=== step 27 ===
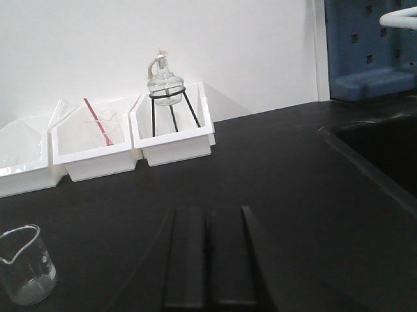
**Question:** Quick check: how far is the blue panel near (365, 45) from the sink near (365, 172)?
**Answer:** ~41.1 centimeters

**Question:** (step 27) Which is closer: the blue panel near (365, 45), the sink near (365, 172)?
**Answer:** the sink

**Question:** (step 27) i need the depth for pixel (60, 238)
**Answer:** ~45.6 centimeters

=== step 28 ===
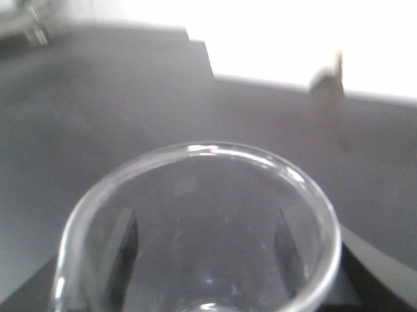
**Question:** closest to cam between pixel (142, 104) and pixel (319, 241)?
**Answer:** pixel (319, 241)

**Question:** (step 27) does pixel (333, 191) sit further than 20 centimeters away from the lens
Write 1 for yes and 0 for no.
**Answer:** 1

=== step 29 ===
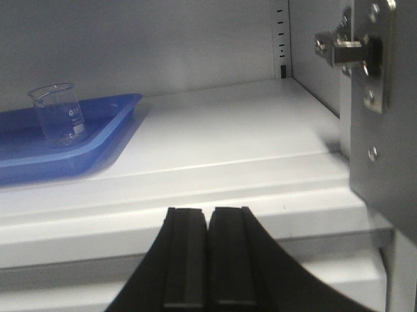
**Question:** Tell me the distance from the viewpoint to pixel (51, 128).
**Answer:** ~40.3 centimeters

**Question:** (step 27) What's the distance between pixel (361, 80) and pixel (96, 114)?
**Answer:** ~63.3 centimeters

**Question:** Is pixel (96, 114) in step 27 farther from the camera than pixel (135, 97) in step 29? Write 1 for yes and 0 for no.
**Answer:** 1

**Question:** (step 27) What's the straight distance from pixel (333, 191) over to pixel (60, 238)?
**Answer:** ~38.6 centimeters

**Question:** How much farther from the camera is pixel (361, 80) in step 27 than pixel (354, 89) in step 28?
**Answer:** 39.7 centimeters

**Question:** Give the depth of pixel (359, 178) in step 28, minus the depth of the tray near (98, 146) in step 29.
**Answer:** -6.4 centimeters

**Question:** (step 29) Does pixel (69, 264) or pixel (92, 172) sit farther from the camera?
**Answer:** pixel (92, 172)

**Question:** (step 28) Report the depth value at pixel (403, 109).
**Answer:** ~33.6 centimeters

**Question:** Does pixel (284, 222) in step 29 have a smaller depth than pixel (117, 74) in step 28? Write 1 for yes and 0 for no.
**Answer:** 1

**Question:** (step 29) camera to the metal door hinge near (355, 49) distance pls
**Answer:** ~19.4 centimeters

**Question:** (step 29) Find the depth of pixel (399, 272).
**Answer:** ~23.6 centimeters

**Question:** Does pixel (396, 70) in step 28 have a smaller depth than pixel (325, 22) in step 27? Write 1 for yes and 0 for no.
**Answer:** 1

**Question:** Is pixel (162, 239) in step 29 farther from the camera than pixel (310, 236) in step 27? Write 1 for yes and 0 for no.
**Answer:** 0

